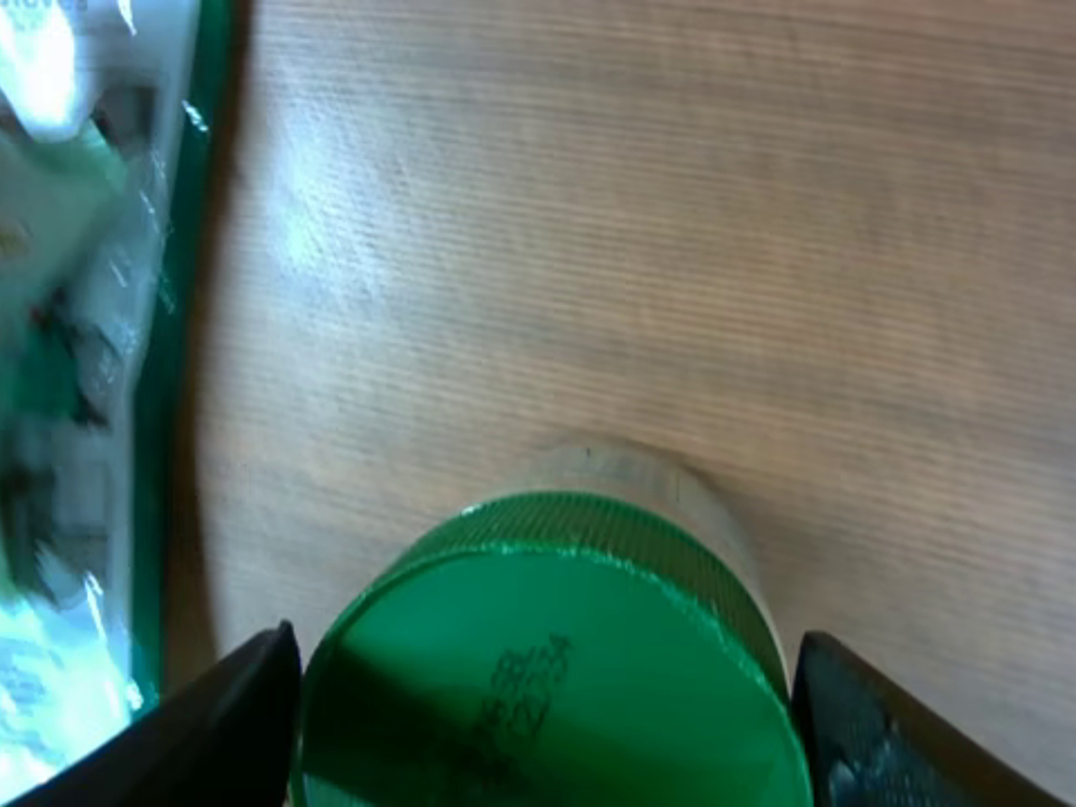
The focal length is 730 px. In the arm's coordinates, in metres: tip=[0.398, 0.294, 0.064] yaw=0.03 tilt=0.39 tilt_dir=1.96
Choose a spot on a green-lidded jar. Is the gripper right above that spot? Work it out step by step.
Green-lidded jar: at (550, 664)
Spot straight below the gripper: (544, 669)
Error right in the picture ≈ 0.002 m
Error up in the picture ≈ 0.007 m
Picture right, in the arm's axes = (cos(yaw), sin(yaw)) = (cos(0.03), sin(0.03)) = (1.000, 0.030)
Picture up, in the arm's axes = (-sin(yaw), cos(yaw)) = (-0.030, 1.000)
Move = error right × picture right + error up × picture up = 0.002 × (1.000, 0.030) + 0.007 × (-0.030, 1.000) = (0.002, 0.007) m
Target = tip + move = (0.398, 0.294) + (0.002, 0.007) = (0.400, 0.301) m
Distance to move = √(0.002² + 0.007²) = 0.007 m
Lined up (within 0.02 m)? 0.007 < 0.02, so yes
